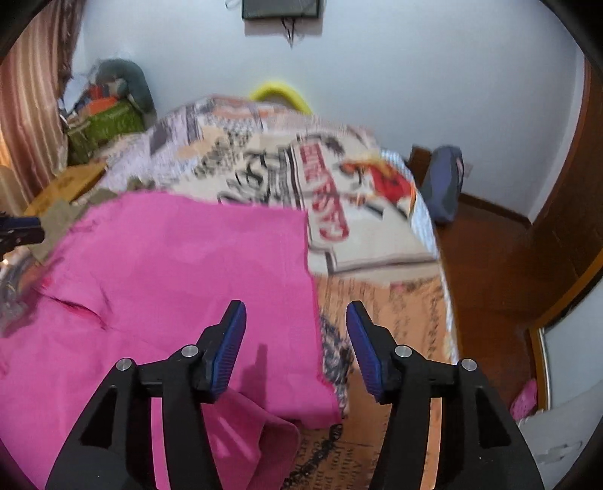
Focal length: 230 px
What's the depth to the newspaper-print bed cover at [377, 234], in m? 0.265 metres
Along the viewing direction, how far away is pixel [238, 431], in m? 0.097 metres
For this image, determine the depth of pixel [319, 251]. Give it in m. 0.251 metres
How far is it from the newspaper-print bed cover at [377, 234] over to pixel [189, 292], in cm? 21.2 centimetres
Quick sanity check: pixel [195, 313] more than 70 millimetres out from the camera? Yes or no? yes
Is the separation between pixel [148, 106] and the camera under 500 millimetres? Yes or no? no
